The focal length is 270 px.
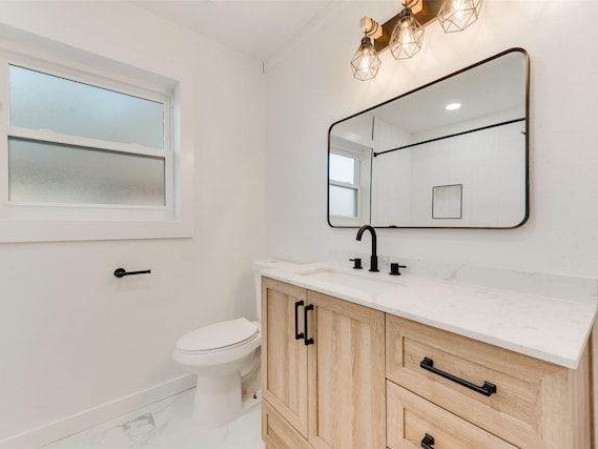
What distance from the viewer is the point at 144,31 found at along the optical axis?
1.76 metres

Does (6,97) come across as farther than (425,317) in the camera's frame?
Yes

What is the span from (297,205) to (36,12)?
1757 millimetres

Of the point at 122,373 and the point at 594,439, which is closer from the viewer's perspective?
the point at 594,439

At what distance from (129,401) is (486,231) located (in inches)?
85.2

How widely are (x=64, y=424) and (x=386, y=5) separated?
9.22ft

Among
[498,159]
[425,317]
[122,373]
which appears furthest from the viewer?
[122,373]

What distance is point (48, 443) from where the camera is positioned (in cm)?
146

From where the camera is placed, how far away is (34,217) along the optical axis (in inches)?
59.3

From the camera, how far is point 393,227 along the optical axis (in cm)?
141

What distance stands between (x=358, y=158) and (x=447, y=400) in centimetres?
122

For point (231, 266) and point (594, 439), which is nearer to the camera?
point (594, 439)

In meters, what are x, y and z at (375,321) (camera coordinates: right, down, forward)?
(0.25, 0.31, 0.88)

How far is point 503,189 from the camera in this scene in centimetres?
104

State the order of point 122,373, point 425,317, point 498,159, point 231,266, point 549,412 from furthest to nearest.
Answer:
point 231,266 > point 122,373 > point 498,159 > point 425,317 > point 549,412

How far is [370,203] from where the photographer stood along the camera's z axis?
1539mm

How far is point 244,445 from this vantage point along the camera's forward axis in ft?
4.68

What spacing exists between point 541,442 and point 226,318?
189 centimetres

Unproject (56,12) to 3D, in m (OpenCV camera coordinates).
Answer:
(-1.31, -1.14, 1.49)

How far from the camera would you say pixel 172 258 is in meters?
1.88

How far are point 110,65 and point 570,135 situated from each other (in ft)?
7.55

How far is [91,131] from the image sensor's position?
1705 mm

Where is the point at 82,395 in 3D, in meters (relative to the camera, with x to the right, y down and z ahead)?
(-1.23, 0.97, 1.57)
